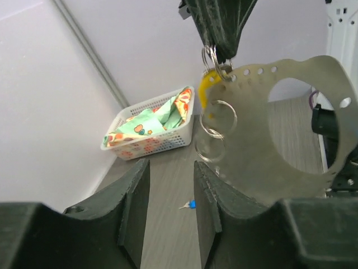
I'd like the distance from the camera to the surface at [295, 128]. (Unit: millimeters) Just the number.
686

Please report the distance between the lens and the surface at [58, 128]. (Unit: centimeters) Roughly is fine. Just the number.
80

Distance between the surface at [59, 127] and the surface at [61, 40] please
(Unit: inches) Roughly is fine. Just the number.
12

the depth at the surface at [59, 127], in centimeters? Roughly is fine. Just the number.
80

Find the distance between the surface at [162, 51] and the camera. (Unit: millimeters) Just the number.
865

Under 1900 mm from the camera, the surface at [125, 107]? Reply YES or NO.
YES

